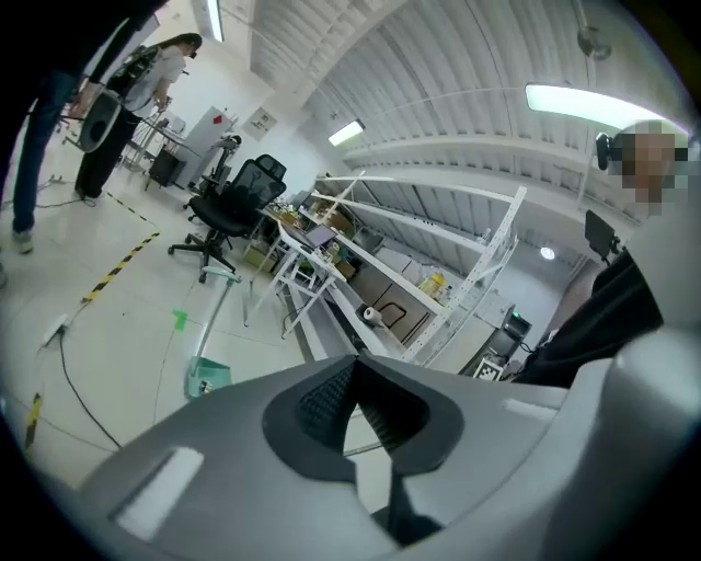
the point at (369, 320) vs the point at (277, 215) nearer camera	the point at (369, 320)
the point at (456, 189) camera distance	1.09 metres
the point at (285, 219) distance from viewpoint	2.16 metres
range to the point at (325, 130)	3.24 metres
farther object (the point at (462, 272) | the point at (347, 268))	the point at (347, 268)
